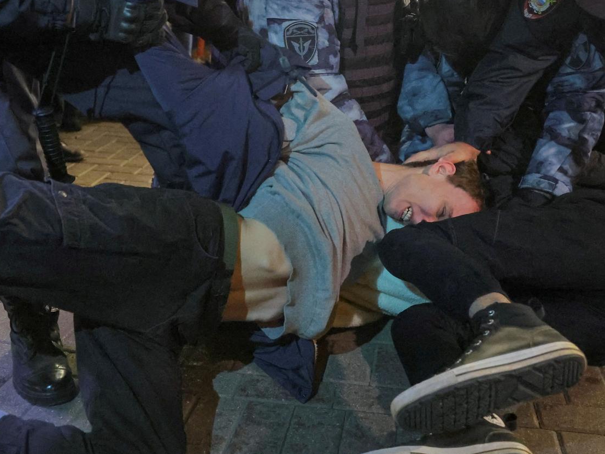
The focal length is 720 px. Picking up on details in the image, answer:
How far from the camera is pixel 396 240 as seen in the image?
2.24 metres

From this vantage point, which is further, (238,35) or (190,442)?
(238,35)

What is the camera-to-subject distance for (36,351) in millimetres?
2336

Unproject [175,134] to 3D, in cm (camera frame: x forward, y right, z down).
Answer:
(238, -43, -31)

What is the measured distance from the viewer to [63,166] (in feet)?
8.04

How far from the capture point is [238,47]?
102 inches

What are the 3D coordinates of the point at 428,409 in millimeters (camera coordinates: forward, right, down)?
(1758, 302, 435)

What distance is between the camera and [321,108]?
2.43 m

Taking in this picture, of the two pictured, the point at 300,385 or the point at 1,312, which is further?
the point at 1,312

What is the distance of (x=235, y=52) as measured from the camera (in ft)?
8.48

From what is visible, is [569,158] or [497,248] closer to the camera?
[497,248]

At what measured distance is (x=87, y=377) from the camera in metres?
1.93

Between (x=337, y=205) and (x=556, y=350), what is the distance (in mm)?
747

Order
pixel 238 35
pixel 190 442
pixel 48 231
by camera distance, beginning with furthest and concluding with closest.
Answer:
pixel 238 35, pixel 190 442, pixel 48 231

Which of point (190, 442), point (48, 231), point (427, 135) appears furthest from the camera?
point (427, 135)

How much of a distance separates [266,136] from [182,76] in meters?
0.36

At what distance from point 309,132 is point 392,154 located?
1.05 m

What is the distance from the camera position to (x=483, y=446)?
71.0 inches

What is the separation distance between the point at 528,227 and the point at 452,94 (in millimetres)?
1082

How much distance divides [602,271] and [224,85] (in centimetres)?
134

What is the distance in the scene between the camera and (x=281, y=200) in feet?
6.96

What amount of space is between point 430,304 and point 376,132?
985mm

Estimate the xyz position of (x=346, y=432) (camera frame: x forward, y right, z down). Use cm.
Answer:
(220, 13, 61)
